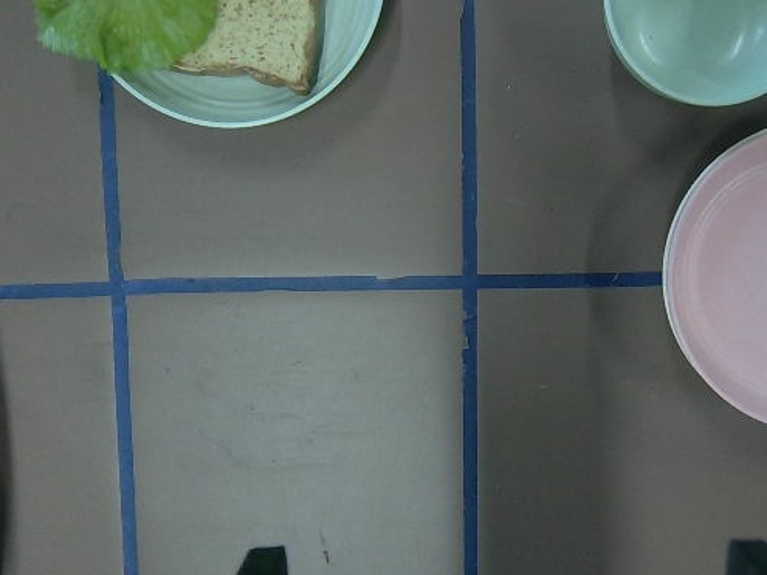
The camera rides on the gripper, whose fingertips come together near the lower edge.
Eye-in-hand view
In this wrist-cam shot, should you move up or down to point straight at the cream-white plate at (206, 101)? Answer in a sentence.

Move up in the image.

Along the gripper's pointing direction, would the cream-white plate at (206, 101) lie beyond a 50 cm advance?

no

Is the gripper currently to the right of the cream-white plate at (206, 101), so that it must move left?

yes

